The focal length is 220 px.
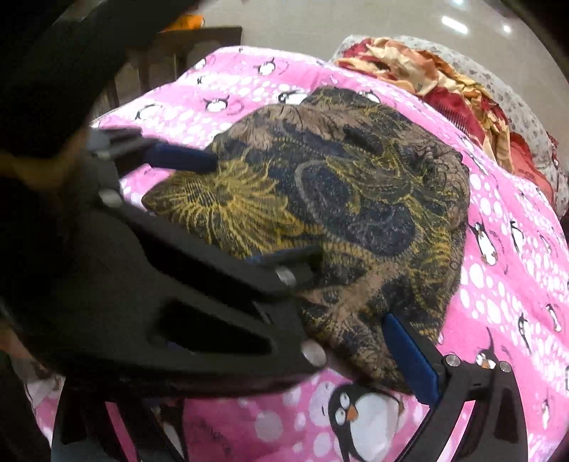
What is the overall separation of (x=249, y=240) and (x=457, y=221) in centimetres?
15.7

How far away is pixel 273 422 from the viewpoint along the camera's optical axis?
78 millimetres

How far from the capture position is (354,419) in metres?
0.080

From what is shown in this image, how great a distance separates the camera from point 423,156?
0.591 ft

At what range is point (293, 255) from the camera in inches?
3.72

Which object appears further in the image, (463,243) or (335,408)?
(463,243)

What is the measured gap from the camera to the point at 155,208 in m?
0.140

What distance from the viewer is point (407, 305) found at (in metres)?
0.109

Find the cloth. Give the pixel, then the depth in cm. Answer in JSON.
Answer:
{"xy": [373, 185], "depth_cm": 15.5}

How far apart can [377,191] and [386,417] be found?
0.150 m

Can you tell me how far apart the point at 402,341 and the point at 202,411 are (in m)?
0.095

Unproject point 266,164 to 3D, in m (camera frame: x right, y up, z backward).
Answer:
(-0.015, 0.065, -0.155)

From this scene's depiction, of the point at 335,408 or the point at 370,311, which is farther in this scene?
the point at 370,311

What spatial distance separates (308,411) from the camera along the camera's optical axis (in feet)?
0.272

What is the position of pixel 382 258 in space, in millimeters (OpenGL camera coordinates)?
(57, -4, -121)

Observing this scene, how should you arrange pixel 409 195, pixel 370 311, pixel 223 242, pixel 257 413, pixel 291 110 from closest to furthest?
1. pixel 257 413
2. pixel 370 311
3. pixel 223 242
4. pixel 409 195
5. pixel 291 110

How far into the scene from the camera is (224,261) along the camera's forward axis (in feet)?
0.202

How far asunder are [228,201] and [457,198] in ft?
0.584
